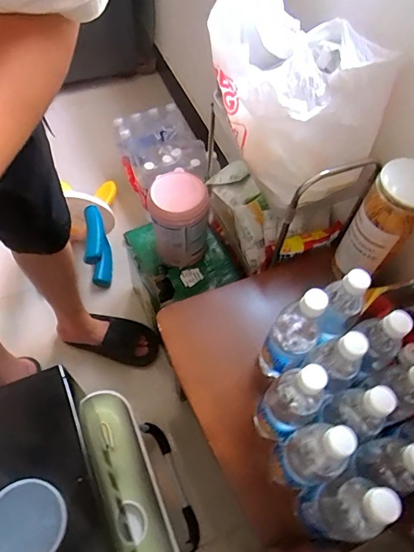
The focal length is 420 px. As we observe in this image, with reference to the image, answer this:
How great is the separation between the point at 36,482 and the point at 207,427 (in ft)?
0.835

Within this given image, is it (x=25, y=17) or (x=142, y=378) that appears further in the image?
(x=142, y=378)

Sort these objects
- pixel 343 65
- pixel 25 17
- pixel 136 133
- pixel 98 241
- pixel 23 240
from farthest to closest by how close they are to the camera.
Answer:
1. pixel 136 133
2. pixel 98 241
3. pixel 23 240
4. pixel 343 65
5. pixel 25 17

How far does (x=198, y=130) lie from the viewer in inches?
59.25

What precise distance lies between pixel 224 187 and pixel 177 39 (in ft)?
2.415

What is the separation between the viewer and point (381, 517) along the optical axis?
41.6 centimetres

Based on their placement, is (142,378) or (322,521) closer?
(322,521)

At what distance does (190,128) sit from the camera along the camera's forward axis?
1.533m

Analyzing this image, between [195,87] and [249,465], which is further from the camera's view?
[195,87]

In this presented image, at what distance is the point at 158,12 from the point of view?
1454mm

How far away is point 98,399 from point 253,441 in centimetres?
33.5

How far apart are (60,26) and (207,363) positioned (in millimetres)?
529

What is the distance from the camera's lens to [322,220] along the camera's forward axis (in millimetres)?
943

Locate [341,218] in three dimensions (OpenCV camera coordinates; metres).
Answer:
(0.288, -0.122, 0.897)

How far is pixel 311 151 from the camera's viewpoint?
0.673m

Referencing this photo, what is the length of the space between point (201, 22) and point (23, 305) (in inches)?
38.23

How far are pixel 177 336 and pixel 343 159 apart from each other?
1.307 feet

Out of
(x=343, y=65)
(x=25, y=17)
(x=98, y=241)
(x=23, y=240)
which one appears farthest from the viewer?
(x=98, y=241)

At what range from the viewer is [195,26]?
4.203 ft

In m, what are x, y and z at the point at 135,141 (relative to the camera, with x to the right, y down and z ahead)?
(-0.219, -0.412, 1.286)

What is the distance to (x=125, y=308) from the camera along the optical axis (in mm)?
1281

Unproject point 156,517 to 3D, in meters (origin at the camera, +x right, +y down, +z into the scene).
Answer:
(-0.093, 0.438, 0.764)

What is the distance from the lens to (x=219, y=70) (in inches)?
25.92
